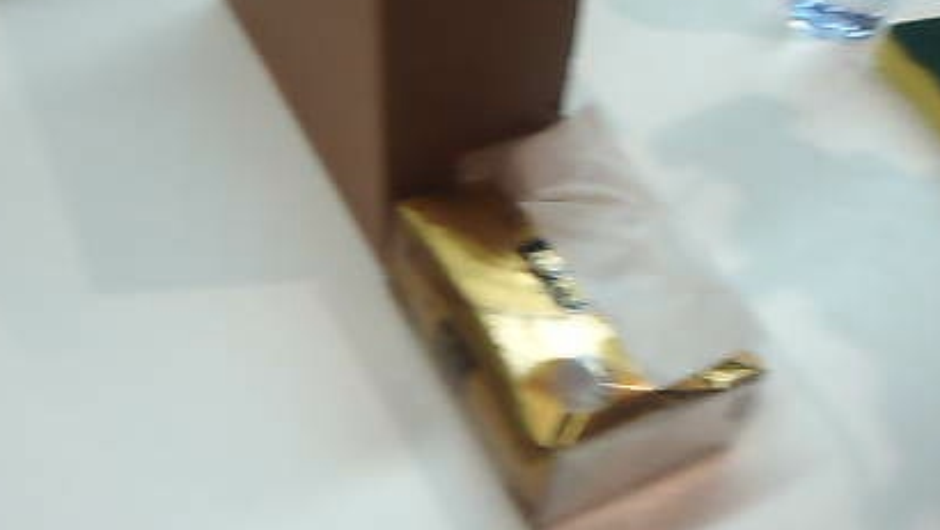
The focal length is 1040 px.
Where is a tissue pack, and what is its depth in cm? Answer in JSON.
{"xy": [567, 414], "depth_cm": 37.9}
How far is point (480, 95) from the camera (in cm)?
43.0
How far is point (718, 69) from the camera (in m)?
0.619
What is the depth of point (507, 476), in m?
0.406
